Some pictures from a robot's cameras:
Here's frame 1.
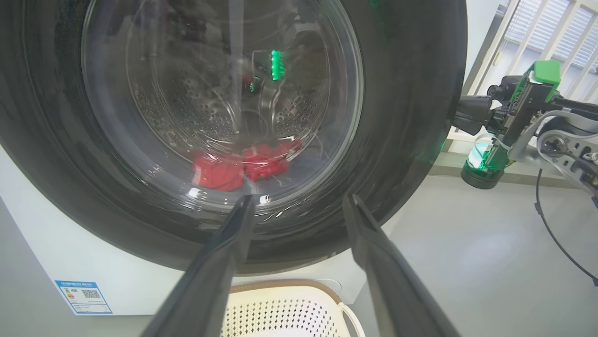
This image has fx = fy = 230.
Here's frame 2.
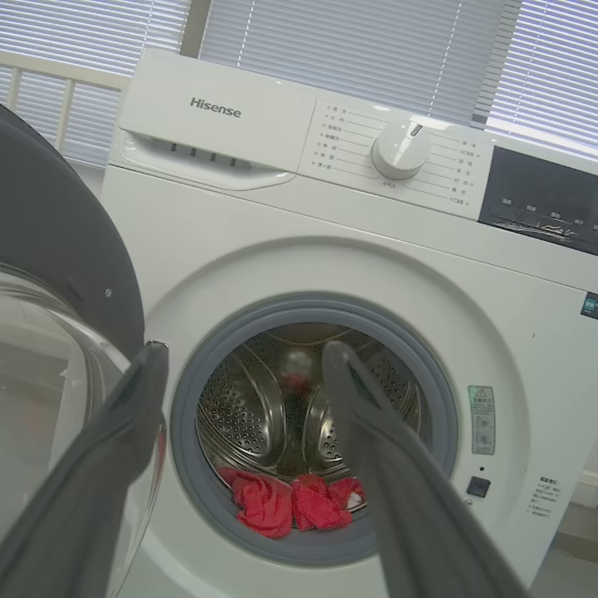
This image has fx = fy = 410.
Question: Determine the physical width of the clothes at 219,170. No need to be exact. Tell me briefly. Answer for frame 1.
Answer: 0.07 metres

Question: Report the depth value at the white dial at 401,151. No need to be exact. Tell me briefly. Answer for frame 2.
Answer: 0.40 metres, roughly.

